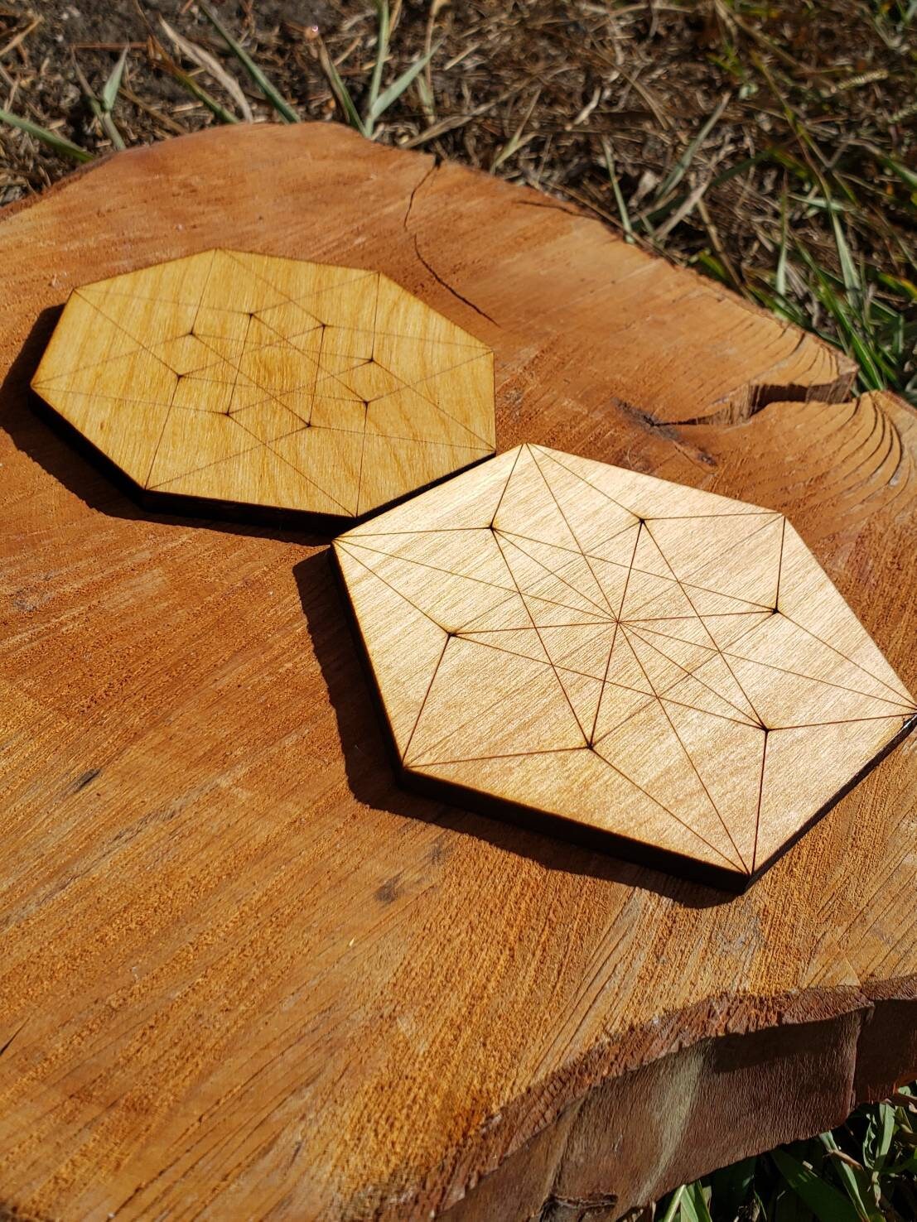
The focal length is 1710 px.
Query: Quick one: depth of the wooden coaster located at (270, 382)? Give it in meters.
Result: About 0.365 m.
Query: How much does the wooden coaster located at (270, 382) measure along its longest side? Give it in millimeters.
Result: About 96 mm.
